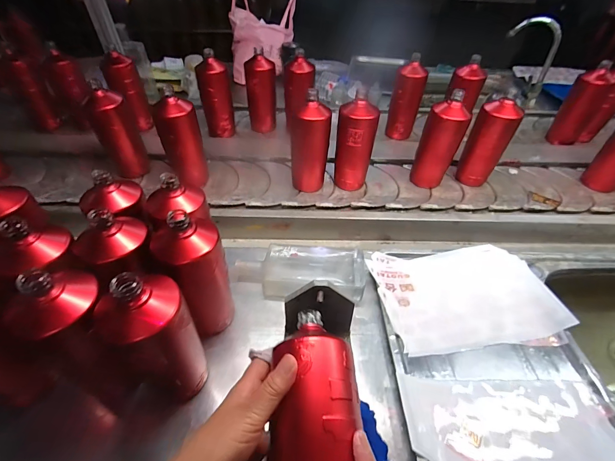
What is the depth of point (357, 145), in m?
0.635
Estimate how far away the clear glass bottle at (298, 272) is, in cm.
54.6
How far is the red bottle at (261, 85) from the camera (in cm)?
85.6
